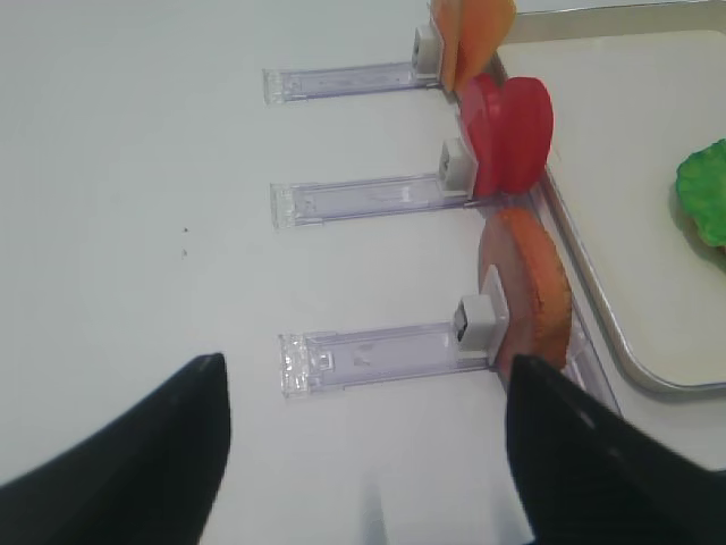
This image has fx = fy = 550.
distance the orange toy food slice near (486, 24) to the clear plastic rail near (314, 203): 188 millimetres.
